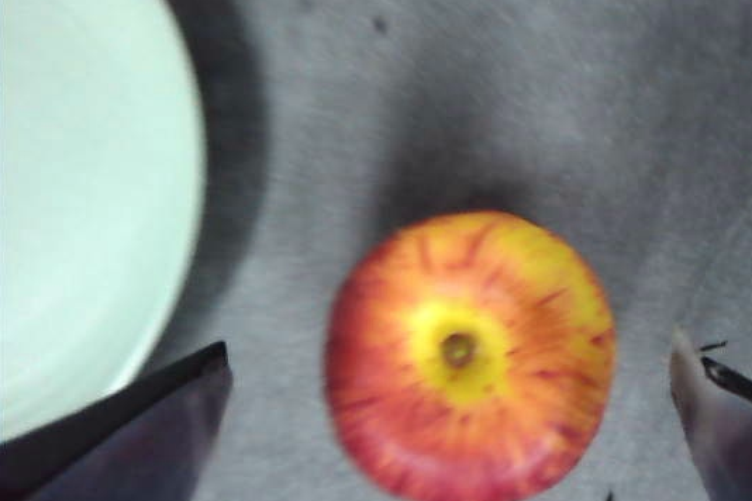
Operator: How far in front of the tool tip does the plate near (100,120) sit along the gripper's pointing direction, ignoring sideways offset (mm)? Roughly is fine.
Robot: Around 78 mm to go.
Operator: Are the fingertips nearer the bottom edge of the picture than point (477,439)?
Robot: No.
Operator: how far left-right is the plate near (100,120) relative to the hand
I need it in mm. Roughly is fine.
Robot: 108 mm to the left, more or less.
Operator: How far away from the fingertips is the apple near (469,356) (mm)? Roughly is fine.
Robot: My estimate: 5 mm.
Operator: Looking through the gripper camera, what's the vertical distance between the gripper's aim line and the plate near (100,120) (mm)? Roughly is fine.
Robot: 36 mm up in the wrist view.
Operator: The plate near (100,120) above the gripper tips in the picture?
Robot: Yes.
